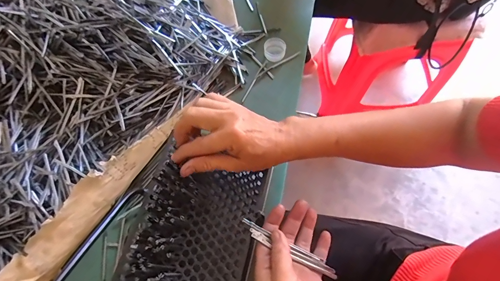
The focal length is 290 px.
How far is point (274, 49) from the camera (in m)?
0.533
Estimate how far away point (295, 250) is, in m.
0.319
